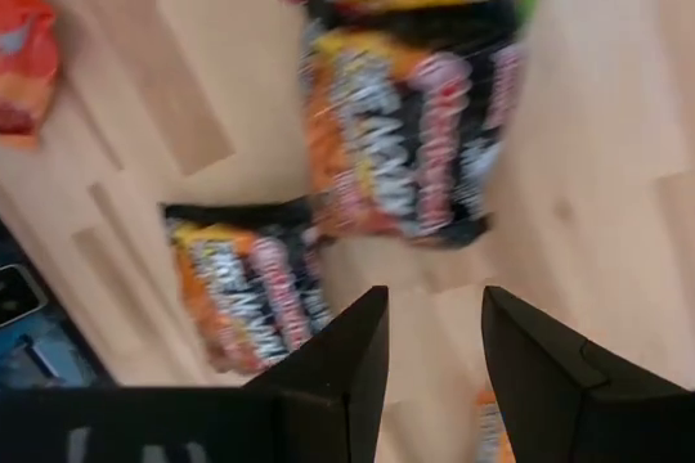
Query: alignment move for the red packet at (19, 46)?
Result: left by 9.7 inches; up by 3.0 inches
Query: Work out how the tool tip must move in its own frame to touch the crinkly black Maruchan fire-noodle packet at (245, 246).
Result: left by 4.3 inches; down by 1.8 inches; forward by 6.0 inches
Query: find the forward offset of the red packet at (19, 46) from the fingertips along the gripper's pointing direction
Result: 7.4 inches
